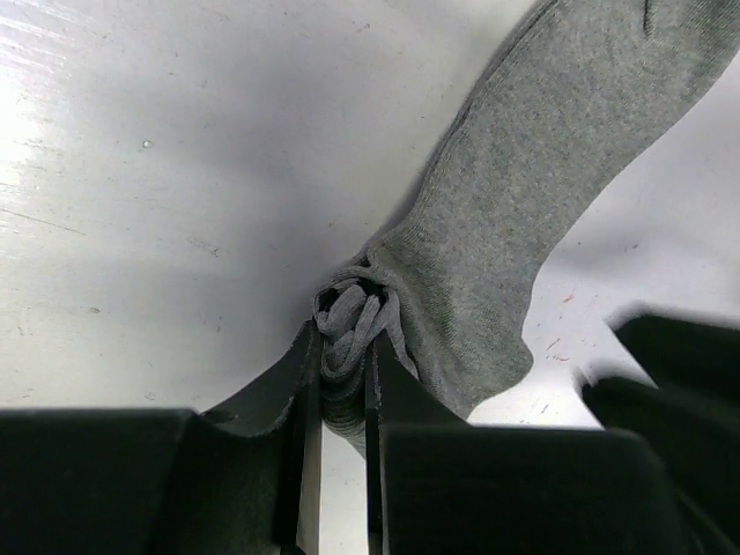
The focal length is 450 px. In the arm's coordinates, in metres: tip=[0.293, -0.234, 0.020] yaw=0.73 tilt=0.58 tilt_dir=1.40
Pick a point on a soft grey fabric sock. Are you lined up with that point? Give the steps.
Soft grey fabric sock: at (594, 78)
Spot straight below the gripper: (350, 334)
Error right in the image: about 0.096 m
Error up in the image: about 0.073 m
Image right, in the arm's axes = (cos(yaw), sin(yaw)) = (cos(0.73), sin(0.73)) = (0.745, 0.667)
Image up, in the arm's axes = (-sin(yaw), cos(yaw)) = (-0.667, 0.745)
Move = error right * image right + error up * image up = 0.096 * (0.745, 0.667) + 0.073 * (-0.667, 0.745) = (0.023, 0.118) m
Goal = tip + move = (0.293, -0.234) + (0.023, 0.118) = (0.316, -0.116) m
Length of the move = sqrt(0.023^2 + 0.118^2) = 0.120 m
Lined up (within 0.02 m)? 0.120 >= 0.02, so no
